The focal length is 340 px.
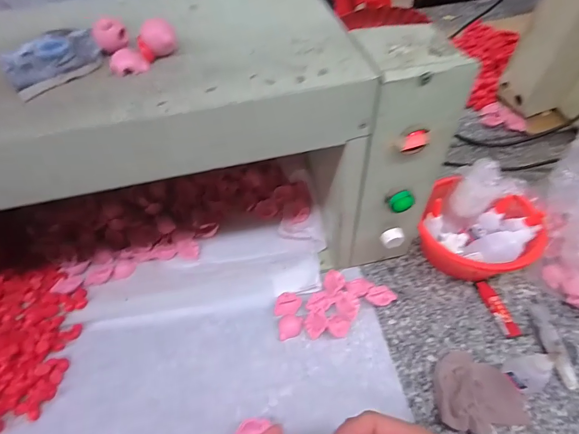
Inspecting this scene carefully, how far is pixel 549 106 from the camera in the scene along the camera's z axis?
67.7 centimetres

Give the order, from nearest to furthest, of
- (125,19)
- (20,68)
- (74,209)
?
(20,68), (125,19), (74,209)

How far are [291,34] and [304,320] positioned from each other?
324mm

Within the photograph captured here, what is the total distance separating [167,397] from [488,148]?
0.65 meters

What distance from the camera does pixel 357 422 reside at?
245mm

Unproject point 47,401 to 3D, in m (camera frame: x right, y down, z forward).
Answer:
(-0.282, 0.215, 0.389)

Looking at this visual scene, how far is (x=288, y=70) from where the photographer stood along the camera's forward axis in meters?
0.28

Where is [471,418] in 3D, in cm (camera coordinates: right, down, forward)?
(18.3, 20.3, 35.6)

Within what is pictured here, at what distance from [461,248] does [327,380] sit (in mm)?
250

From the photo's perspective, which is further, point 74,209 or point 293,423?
point 74,209

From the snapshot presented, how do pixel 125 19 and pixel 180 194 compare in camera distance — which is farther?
pixel 180 194

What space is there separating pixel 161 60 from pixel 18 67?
12.1 centimetres

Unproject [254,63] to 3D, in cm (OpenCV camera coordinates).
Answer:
(-2.9, -12.6, 28.3)

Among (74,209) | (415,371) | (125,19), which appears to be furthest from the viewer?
(74,209)

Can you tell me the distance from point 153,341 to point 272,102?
1.102 feet

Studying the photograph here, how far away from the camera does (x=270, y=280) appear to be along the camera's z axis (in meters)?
0.46

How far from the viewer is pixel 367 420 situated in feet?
0.81

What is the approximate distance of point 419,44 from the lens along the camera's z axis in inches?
11.70

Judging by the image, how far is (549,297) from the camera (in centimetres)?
44.7

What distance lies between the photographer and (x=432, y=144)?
330mm

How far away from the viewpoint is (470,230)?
492mm

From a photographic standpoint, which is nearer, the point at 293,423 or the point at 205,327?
the point at 293,423

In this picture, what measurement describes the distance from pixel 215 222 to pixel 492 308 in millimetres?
386
